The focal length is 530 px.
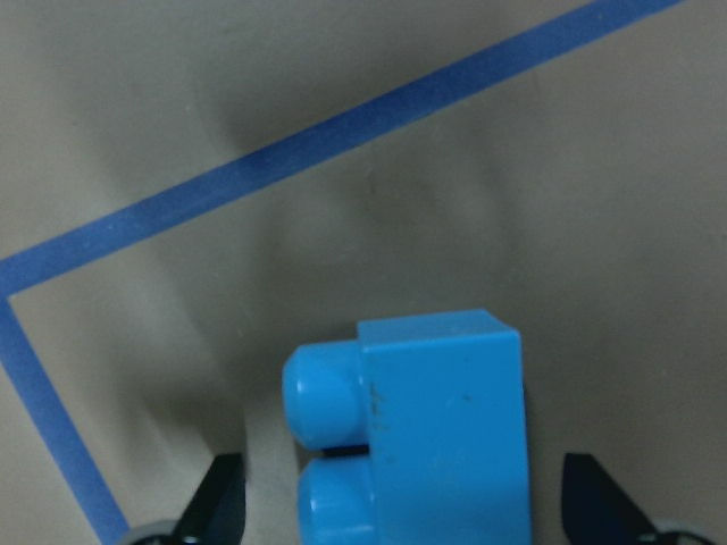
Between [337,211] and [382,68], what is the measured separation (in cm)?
4.1

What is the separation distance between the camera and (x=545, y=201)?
152 mm

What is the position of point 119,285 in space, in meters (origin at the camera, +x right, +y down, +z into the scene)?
(-0.069, 0.003, 0.147)

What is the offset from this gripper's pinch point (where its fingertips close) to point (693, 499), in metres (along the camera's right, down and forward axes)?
(0.091, 0.014, 0.006)

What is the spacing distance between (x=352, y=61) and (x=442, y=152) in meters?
0.04

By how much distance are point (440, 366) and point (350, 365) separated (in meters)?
0.02

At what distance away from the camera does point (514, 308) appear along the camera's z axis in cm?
15.5

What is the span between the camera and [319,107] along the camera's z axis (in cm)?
14.5

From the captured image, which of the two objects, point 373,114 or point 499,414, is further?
point 373,114

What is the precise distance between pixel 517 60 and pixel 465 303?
0.07 meters

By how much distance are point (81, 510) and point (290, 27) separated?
150 mm

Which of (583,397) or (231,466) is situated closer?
(231,466)

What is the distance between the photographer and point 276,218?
0.15 meters

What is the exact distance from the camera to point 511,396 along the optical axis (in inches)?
4.88

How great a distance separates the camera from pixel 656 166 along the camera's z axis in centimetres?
15.3

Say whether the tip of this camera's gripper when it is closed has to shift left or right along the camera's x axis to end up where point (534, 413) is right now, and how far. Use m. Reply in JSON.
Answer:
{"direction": "right", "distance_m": 0.038}

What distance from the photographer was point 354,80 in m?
0.14

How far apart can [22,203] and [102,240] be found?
2.3 cm

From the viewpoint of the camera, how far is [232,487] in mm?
132

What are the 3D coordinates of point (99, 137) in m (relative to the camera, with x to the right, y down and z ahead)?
(-0.072, -0.037, 0.142)

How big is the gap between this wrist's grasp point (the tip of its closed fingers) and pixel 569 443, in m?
0.05

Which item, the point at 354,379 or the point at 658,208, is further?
the point at 658,208

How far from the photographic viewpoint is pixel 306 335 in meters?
0.15

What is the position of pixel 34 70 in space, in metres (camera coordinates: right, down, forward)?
(-0.088, -0.054, 0.139)
